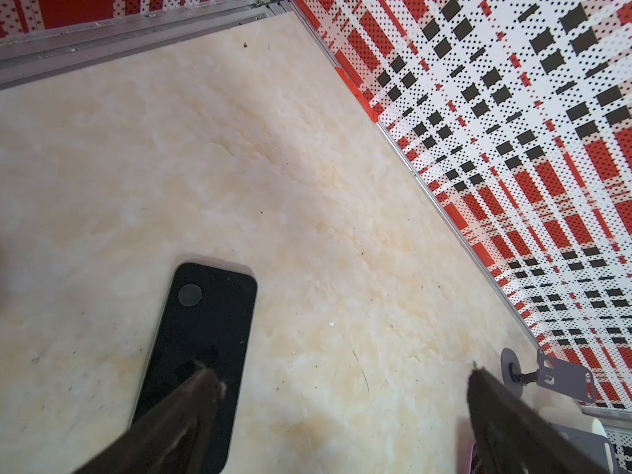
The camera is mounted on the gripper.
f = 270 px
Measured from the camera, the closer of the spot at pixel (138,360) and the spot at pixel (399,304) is the spot at pixel (138,360).
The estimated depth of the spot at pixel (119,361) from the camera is 0.208 metres.
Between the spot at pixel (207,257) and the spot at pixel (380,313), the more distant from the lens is the spot at pixel (380,313).
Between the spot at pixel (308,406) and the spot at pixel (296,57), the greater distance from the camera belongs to the spot at pixel (296,57).
